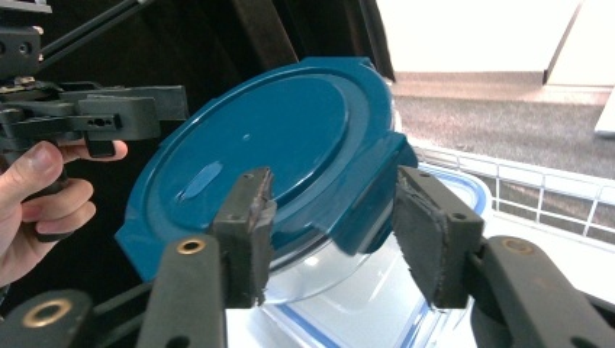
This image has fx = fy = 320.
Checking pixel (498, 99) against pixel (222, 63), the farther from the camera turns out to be pixel (498, 99).
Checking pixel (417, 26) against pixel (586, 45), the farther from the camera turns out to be pixel (417, 26).
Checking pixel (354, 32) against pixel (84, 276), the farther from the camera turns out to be pixel (354, 32).
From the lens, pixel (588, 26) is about 1.26 m away.
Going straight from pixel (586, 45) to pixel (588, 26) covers 0.08 m.
